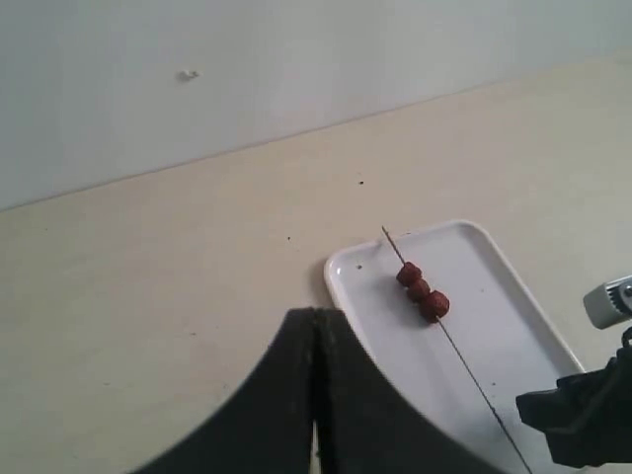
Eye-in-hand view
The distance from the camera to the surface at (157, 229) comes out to 55.2 centimetres.
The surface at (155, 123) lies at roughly 55.8 centimetres from the camera.
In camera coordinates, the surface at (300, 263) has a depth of 52.9 centimetres.
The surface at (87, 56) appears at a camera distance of 46.7 centimetres.
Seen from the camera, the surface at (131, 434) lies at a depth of 41.4 centimetres.
